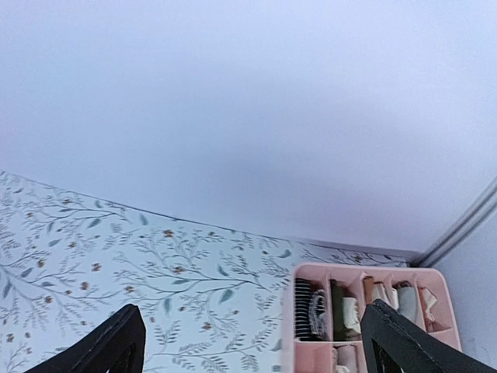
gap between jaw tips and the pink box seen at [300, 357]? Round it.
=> 28 cm
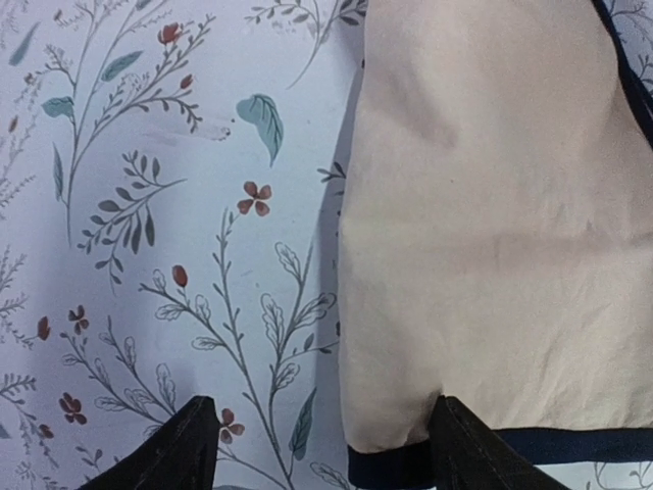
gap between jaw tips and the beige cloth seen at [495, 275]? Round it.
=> 7 cm
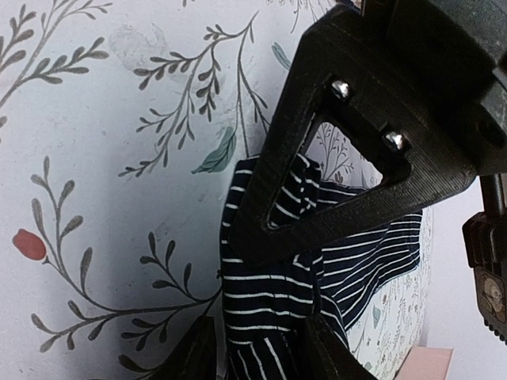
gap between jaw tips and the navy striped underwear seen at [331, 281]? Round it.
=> 7 cm
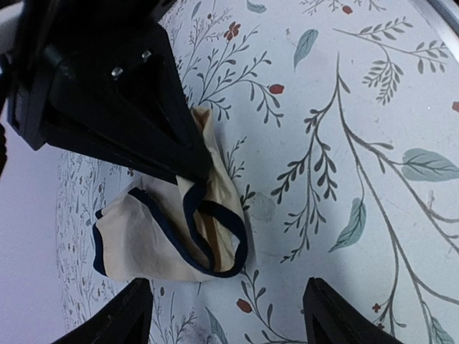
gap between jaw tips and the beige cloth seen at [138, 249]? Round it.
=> 13 cm
